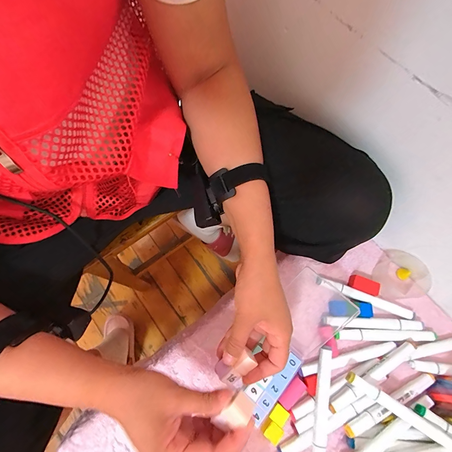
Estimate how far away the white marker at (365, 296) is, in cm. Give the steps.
Edges: (317, 279), (414, 317)
Real span parallel to the image plane ≈ 16.3 cm
Span in pixels = √((414 - 317)² + (317 - 279)²) = 104 px
Focal length ≈ 260 px
Depth = focal length × real span / span in pixels = 260 × 16.3 / 104 = 40.8 cm
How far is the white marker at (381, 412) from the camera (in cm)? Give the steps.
Edges: (344, 429), (431, 375)
Real span parallel to the image plane ≈ 13.9 cm
Span in pixels = √((431 - 344)² + (429 - 375)²) = 102 px
Depth = focal length × real span / span in pixels = 260 × 13.9 / 102 = 35.4 cm
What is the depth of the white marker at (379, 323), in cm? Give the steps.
Edges: (323, 322), (423, 325)
Real span parallel to the image plane ≈ 15.0 cm
Span in pixels = √((423 - 323)² + (325 - 322)²) = 100 px
Depth = focal length × real span / span in pixels = 260 × 15.0 / 100 = 39.0 cm
